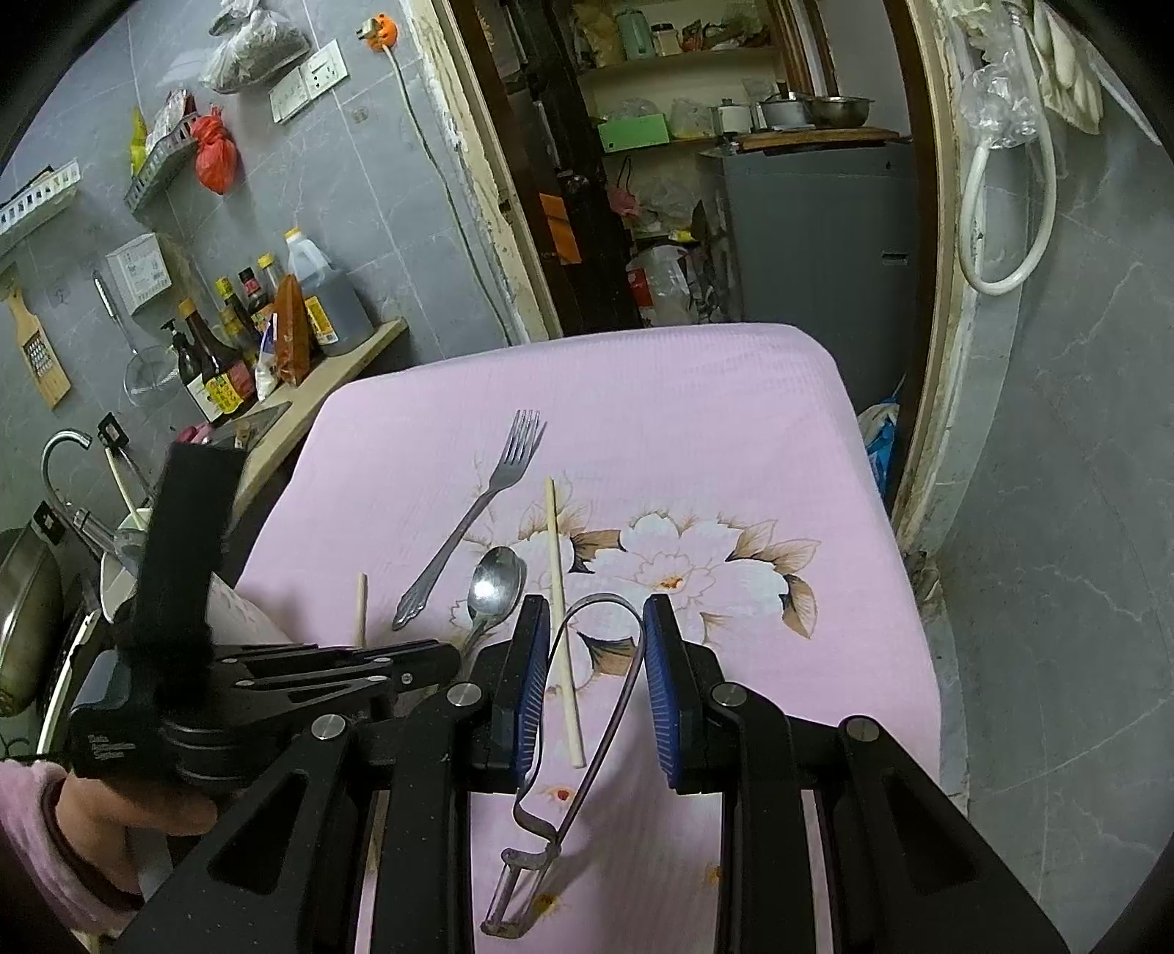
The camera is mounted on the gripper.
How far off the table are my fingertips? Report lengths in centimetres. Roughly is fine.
around 7 cm
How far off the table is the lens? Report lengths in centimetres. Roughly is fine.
around 18 cm
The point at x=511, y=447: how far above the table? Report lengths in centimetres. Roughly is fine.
around 0 cm
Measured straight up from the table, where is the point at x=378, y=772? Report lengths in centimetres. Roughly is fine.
around 12 cm
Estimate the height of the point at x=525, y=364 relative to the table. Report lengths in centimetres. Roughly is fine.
around 2 cm
